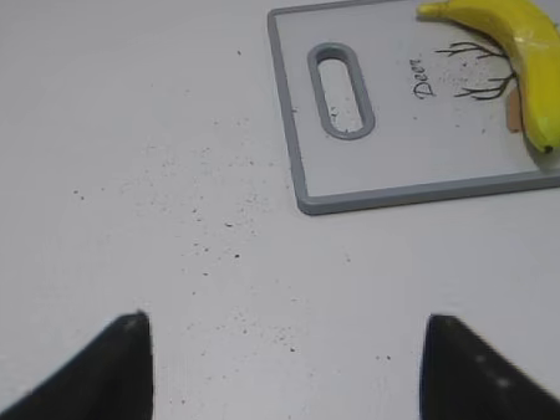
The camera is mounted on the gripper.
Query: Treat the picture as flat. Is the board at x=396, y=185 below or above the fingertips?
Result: The board at x=396, y=185 appears above the fingertips in the picture.
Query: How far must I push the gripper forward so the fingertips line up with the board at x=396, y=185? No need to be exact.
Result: Looks like 29 cm.
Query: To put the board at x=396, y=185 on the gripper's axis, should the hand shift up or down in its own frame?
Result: You'd move down.
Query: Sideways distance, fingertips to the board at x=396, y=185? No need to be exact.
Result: I'd say 8 cm to the right.
